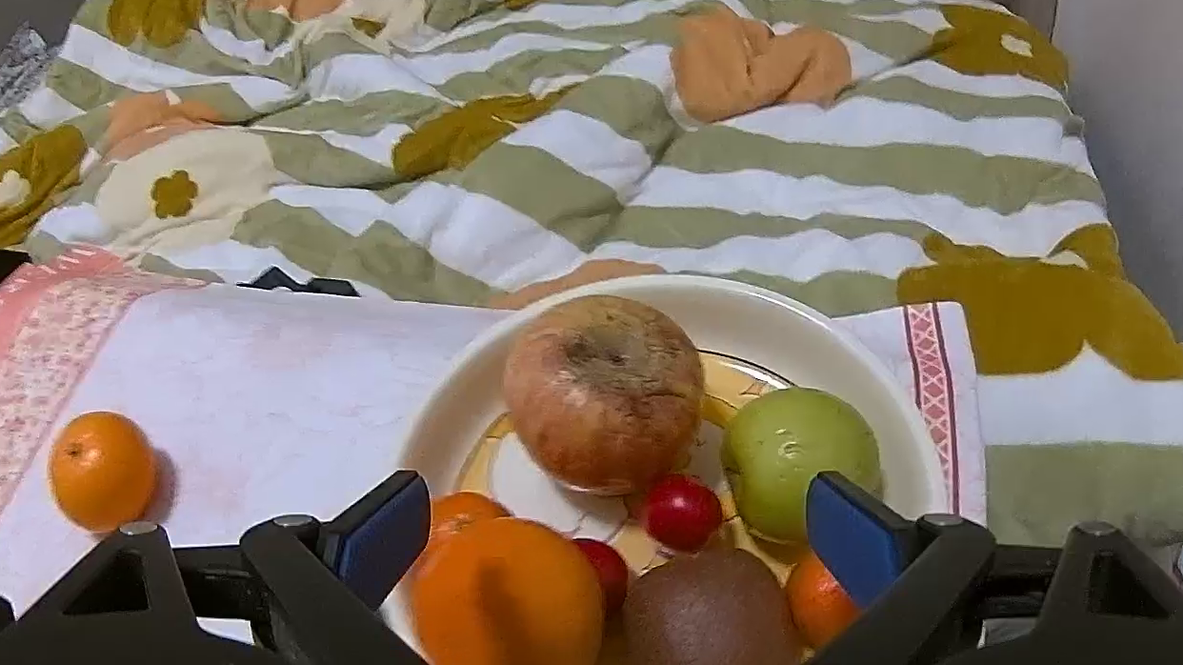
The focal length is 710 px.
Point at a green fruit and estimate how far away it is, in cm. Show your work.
Position in the image: (785, 439)
Endpoints: (735, 496), (863, 419)
Apparent span = √((863 - 735)² + (496 - 419)²) = 149 px
Actual span ≈ 5.0 cm
Distance from the camera = focal length · actual span / apparent span = 710 · 5.0 / 149 = 23.8 cm
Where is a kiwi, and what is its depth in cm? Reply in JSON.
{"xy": [711, 611], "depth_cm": 19.6}
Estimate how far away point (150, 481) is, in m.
0.277
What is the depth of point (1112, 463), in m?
0.352
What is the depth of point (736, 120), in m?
0.764
